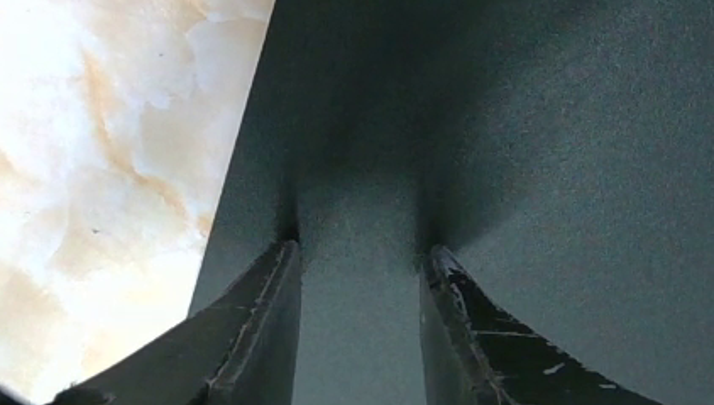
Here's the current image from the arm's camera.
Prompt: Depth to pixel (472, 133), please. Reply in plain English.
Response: The estimated depth of pixel (472, 133) from the camera is 13.8 centimeters.

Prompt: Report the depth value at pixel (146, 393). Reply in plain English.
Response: The z-distance from the camera to pixel (146, 393) is 7.5 centimeters.

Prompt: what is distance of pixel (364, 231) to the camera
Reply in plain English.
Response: From the viewpoint of this photo, pixel (364, 231) is 15.0 centimeters away.

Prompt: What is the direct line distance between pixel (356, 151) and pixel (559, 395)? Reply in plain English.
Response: Measured in 3D, the distance from pixel (356, 151) to pixel (559, 395) is 7.5 centimeters.

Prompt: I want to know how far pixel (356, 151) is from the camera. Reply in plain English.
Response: The camera is separated from pixel (356, 151) by 14.1 centimeters.

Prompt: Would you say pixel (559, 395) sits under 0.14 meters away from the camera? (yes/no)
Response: yes

